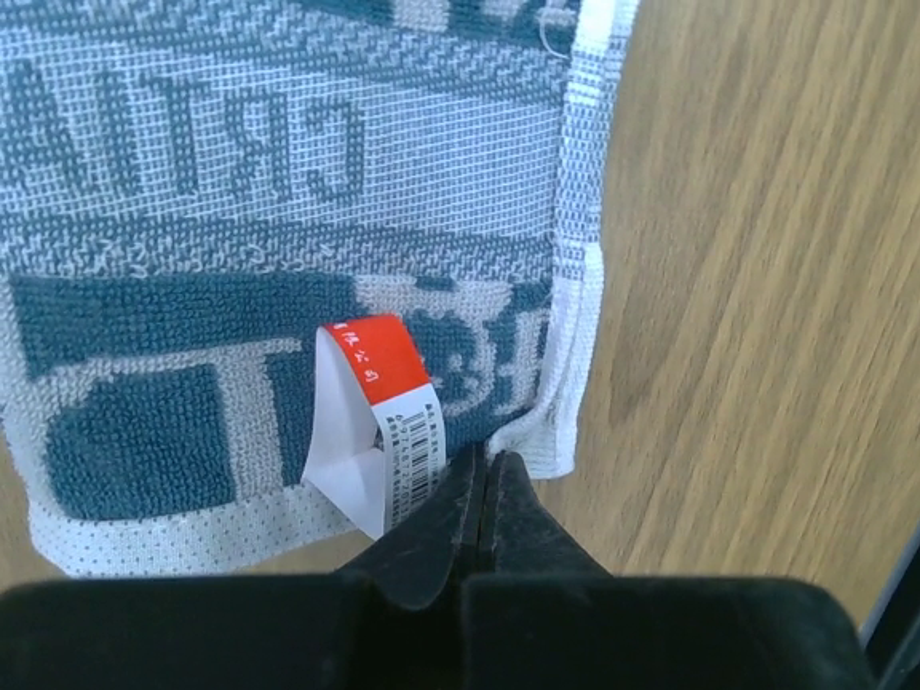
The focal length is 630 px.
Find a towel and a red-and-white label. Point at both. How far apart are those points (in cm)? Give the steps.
Towel: pixel (235, 174), depth ≈ 10.9 cm
Red-and-white label: pixel (377, 448), depth ≈ 12.5 cm
Difference in the image plane ≈ 5.4 cm
Depth difference = 12.5 - 10.9 = 1.6 cm
Straight-line distance = √(difference in the image plane² + depth difference²) = √(5.4² + 1.6²) = 5.6 cm
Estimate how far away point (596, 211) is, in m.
0.13
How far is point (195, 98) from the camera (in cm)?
10.3
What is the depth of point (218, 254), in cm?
11.2
